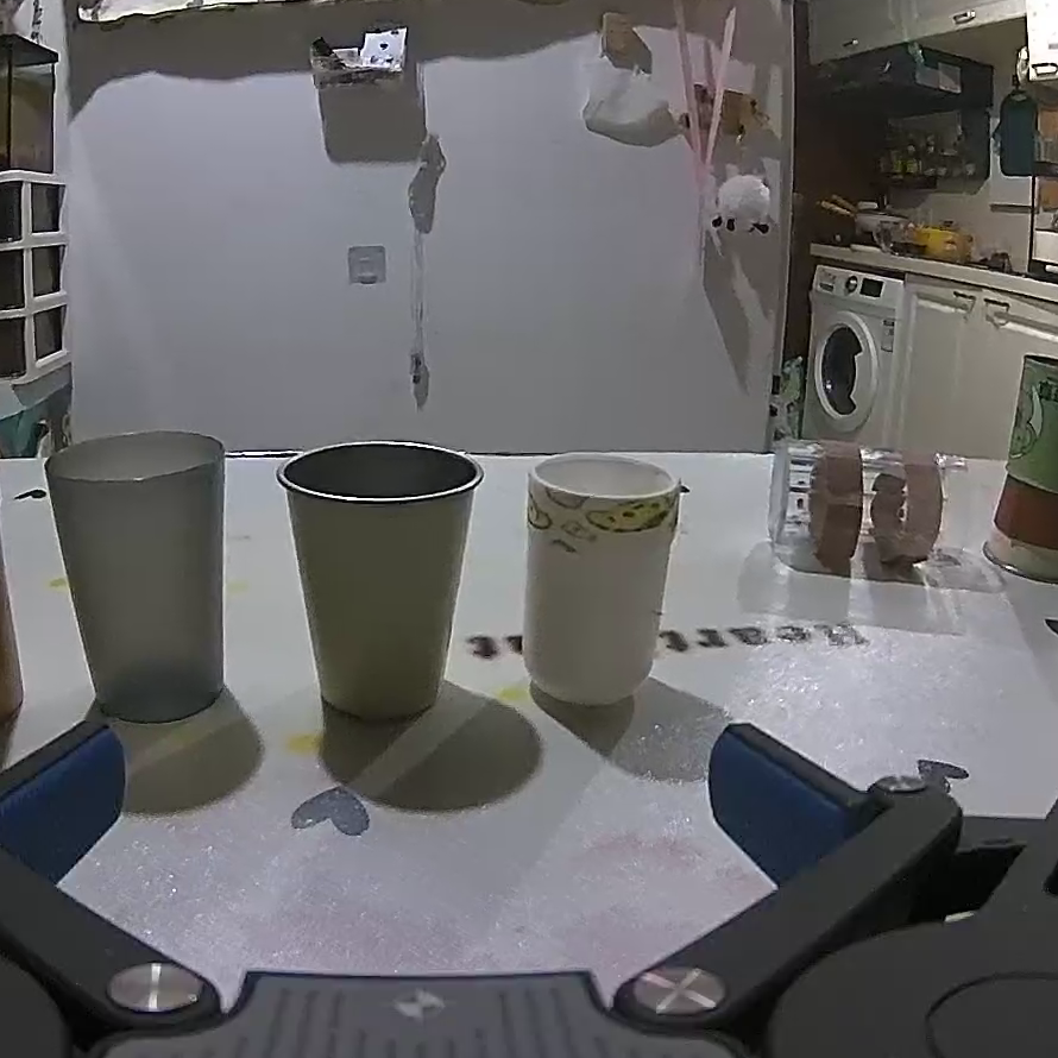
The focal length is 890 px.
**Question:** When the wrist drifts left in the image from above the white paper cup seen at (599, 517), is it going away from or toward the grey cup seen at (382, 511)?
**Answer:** toward

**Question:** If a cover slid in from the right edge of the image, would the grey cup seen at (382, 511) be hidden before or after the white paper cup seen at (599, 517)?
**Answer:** after

